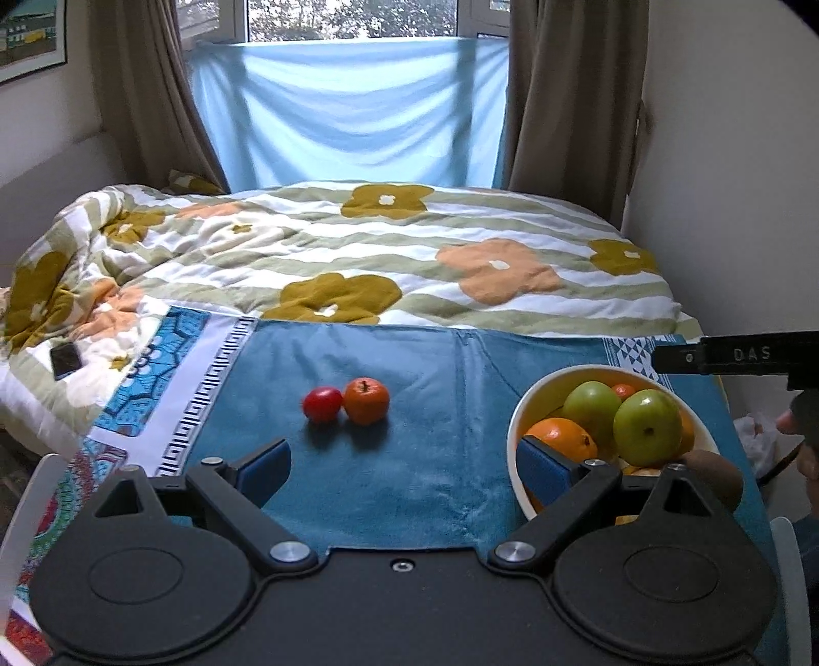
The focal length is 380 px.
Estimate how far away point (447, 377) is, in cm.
35.5
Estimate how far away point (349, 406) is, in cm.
30.4
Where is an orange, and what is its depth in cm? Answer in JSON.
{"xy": [561, 435], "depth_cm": 23.7}
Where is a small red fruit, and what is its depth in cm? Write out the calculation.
Pixel: (322, 403)
Opposite edges: (302, 404), (342, 404)
Size in the image = 342 - 302 = 40 px
Physical size: about 3.3 cm
Distance from the camera = focal length * physical size / size in the image = 380 * 3.3 / 40 = 31.4 cm
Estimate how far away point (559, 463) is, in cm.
11.1
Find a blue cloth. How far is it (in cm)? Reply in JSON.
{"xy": [416, 109], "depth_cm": 130.3}
